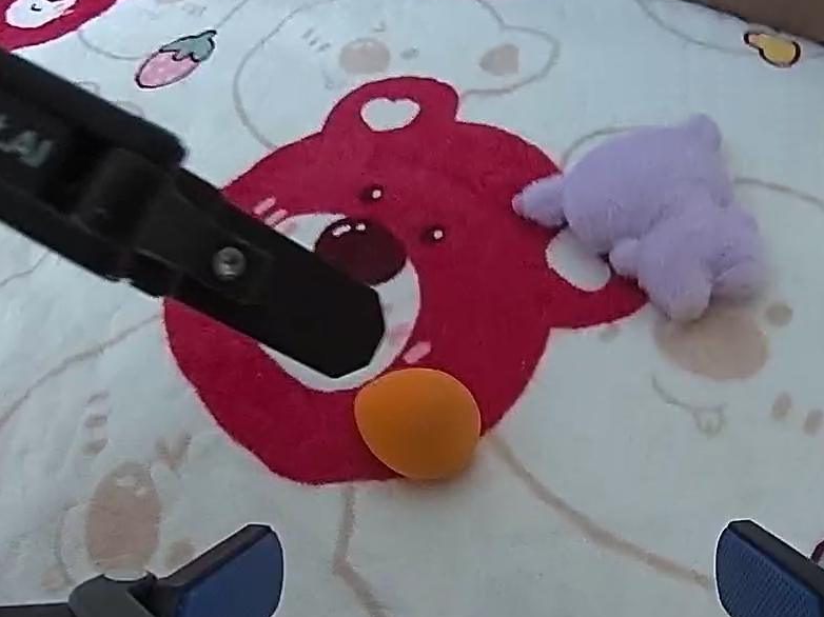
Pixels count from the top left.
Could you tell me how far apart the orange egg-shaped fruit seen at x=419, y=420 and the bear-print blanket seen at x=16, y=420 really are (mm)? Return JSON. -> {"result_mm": 198}
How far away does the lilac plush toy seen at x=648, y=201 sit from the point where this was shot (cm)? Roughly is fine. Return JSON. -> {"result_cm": 32}
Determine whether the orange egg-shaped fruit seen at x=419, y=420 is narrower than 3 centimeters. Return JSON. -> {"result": false}
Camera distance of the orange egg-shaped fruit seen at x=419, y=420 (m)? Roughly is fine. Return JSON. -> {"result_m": 0.27}
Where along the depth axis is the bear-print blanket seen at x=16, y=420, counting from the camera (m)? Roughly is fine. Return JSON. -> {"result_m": 0.31}
